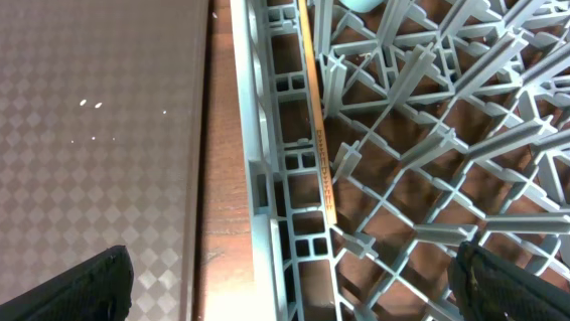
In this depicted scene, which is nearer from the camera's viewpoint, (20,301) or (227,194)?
(20,301)

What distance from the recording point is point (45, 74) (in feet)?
1.020

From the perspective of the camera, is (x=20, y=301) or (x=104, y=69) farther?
(x=104, y=69)

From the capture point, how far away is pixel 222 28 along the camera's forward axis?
0.307 m

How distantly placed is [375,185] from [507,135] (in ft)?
0.321

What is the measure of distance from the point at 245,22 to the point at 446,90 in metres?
0.170

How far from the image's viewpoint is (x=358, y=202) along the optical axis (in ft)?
0.864

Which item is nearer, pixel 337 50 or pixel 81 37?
pixel 337 50

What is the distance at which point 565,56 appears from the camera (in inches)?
8.39

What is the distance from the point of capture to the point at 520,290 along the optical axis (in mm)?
67

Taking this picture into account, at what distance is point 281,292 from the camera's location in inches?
7.16

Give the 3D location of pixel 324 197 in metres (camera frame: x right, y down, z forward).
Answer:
(0.031, 0.029, 0.254)

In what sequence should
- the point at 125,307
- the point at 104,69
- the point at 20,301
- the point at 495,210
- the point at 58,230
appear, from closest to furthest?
the point at 20,301
the point at 125,307
the point at 495,210
the point at 58,230
the point at 104,69

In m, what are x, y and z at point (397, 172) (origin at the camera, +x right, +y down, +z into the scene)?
(0.088, 0.009, 0.256)

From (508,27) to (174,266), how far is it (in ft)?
1.102

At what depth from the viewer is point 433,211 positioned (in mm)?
249

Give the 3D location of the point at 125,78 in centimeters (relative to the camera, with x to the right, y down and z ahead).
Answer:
(-14.9, -7.6, 30.3)

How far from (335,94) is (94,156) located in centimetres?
21.9

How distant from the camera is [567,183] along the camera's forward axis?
0.250 m

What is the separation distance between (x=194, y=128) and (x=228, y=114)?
3.2 cm

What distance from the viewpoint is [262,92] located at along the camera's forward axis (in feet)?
0.691

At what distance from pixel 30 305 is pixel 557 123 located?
0.327 meters

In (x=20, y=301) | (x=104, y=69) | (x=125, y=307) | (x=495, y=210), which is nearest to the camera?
(x=20, y=301)
